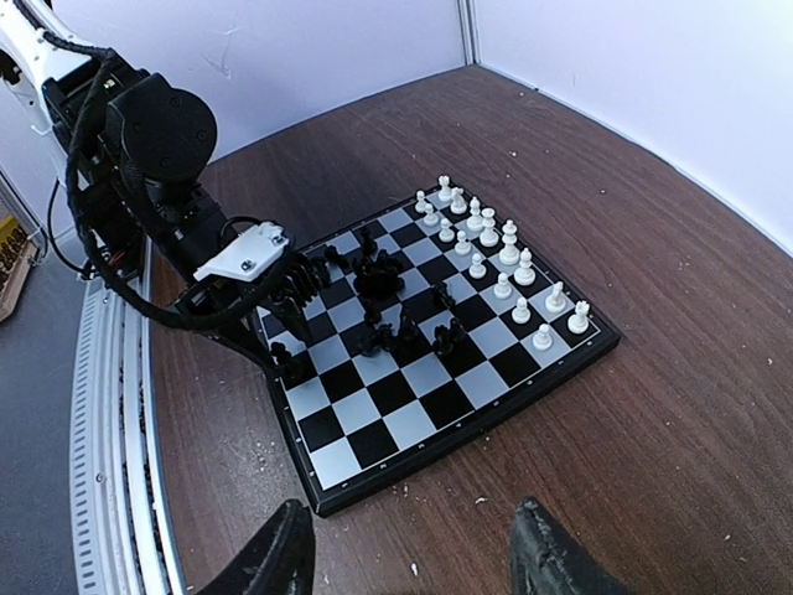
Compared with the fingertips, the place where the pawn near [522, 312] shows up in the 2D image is higher.
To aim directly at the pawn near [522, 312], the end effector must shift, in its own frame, down.
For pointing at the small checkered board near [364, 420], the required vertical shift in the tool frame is down.
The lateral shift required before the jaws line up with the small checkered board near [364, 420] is 3.1 centimeters left.
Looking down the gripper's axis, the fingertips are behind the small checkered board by 18.8 centimeters.
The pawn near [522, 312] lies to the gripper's right.
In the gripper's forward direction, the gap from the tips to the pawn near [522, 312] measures 25.0 centimeters.
